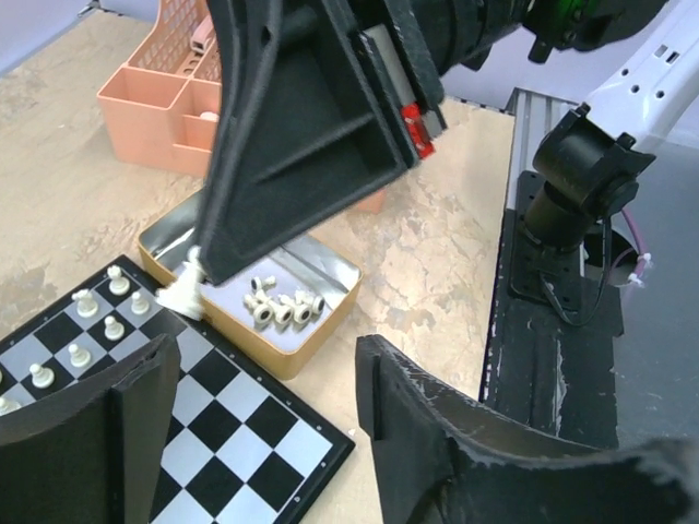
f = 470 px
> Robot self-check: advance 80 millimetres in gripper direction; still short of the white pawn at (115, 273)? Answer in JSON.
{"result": true}
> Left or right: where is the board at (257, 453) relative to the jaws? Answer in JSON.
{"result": "left"}
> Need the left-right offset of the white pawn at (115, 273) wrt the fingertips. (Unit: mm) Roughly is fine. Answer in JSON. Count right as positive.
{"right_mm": -154}
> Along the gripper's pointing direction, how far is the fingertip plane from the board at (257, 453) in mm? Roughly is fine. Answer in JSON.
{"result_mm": 54}
